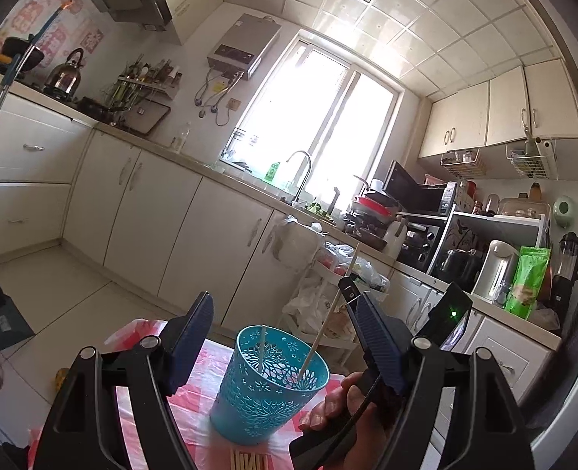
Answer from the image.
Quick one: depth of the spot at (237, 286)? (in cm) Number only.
112.0
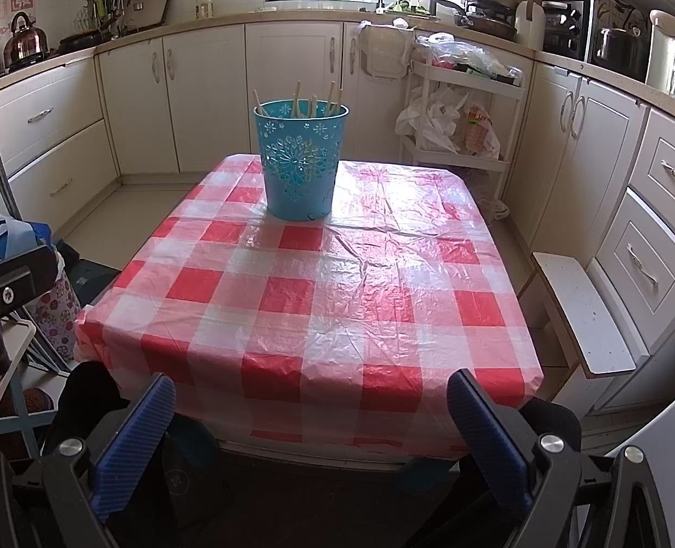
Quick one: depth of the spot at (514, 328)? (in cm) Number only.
34.3
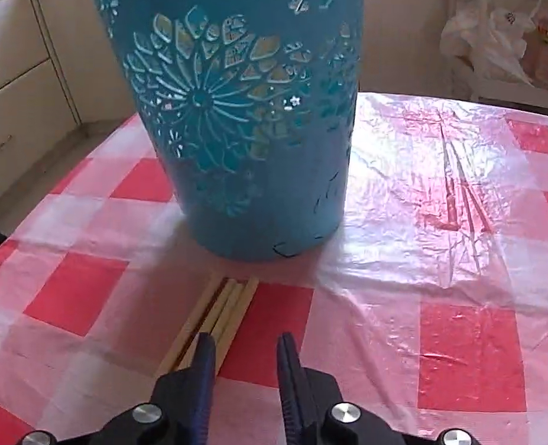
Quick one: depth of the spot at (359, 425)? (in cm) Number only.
7.1
